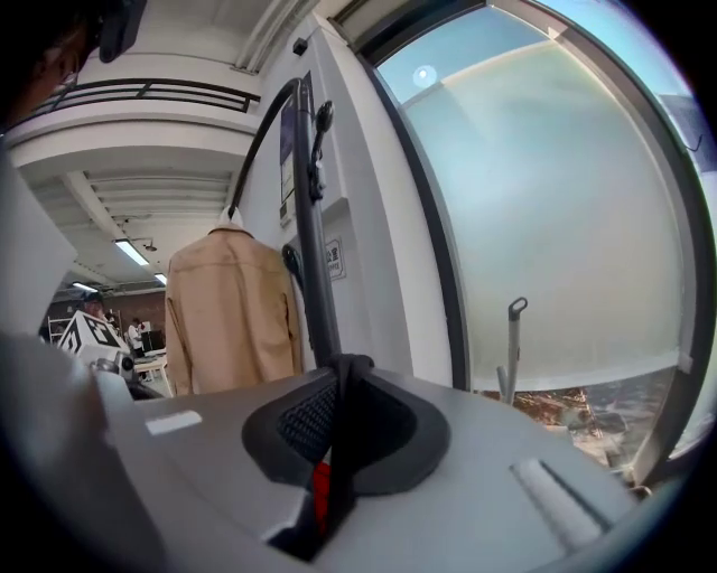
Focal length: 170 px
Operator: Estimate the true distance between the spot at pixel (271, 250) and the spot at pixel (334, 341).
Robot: 0.688 m
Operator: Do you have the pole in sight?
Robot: Yep.
